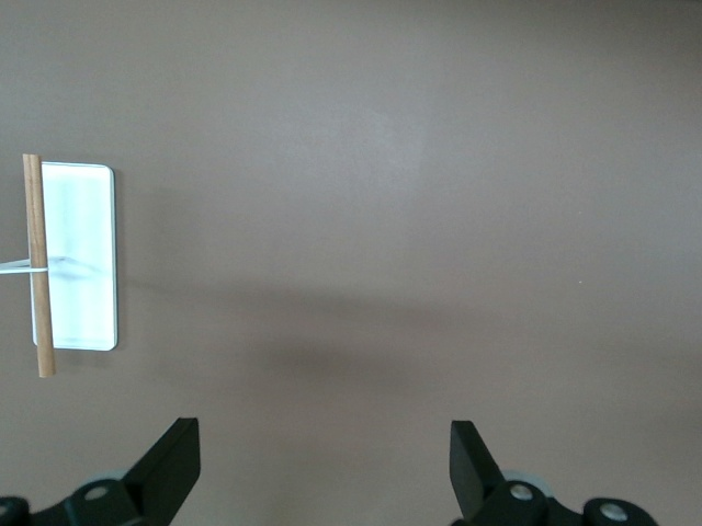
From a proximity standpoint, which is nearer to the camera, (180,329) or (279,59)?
(279,59)

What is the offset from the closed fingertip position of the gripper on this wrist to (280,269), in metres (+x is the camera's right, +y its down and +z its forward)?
(-0.084, -0.061, 0.376)

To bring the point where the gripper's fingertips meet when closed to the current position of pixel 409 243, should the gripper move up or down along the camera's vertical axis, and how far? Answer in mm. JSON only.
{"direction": "up", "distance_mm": 92}

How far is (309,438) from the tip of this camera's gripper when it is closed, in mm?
446

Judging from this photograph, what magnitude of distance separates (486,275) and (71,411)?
22.89 inches

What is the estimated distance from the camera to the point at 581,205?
20.69 inches

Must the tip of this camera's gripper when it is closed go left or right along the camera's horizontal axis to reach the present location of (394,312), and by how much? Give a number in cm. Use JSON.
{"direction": "right", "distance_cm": 6.2}

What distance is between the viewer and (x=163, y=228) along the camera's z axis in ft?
1.754

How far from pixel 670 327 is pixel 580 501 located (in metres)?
0.267

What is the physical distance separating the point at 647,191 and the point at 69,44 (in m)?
0.725

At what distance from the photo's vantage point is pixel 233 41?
19.74 inches

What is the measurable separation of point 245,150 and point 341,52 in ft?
0.540

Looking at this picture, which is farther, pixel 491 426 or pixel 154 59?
pixel 491 426

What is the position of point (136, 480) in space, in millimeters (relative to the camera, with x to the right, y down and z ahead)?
(-59, 57, 114)

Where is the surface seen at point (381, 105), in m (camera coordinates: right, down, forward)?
(0.032, -0.195, 0.511)

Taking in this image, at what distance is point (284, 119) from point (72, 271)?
33.0 centimetres

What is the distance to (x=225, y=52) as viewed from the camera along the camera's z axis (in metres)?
0.503

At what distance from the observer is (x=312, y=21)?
0.498 meters

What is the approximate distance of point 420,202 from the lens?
1.729 ft

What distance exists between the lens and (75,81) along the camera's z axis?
510 millimetres

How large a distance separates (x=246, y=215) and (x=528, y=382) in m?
0.426

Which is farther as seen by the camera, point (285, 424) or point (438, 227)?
point (285, 424)

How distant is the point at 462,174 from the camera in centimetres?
52.2

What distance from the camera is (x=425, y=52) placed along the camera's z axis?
50.1 cm

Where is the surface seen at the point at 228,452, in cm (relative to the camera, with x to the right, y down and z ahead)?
(-17.2, 25.2, 57.7)
